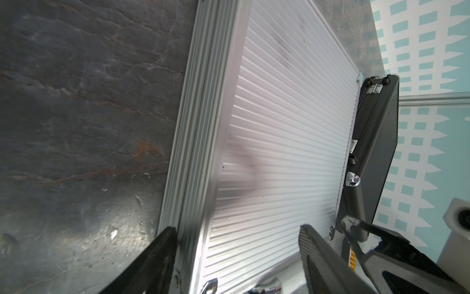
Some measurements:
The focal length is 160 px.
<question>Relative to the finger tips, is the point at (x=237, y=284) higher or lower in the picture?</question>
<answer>Lower</answer>
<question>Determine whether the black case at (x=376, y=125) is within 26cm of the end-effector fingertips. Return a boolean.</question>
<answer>False</answer>
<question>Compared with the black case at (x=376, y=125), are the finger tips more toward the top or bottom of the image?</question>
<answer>Bottom</answer>
